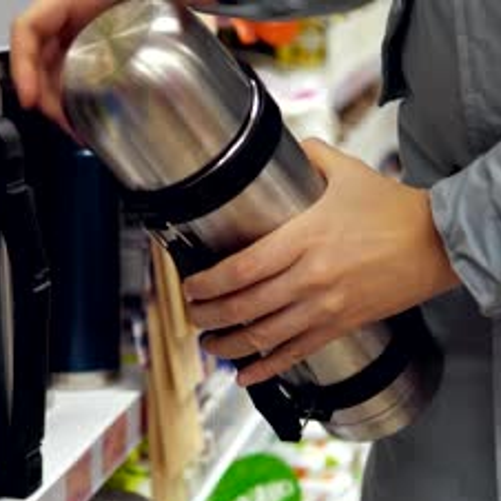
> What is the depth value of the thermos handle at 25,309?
5 feet.
